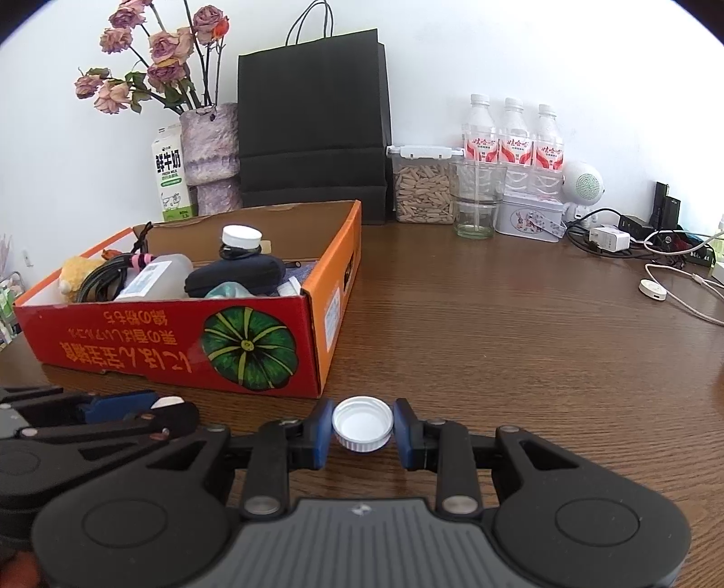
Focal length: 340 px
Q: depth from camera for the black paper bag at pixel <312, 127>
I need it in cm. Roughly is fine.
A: 47cm or so.
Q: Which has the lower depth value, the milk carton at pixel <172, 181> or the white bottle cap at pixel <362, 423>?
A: The white bottle cap.
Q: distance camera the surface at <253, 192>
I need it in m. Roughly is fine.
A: About 0.54m from the camera.
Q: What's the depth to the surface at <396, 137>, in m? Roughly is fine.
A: I'd estimate 0.55m.
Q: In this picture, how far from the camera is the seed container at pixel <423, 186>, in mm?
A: It's roughly 492mm from the lens.
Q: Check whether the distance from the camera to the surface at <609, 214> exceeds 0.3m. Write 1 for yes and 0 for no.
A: 1
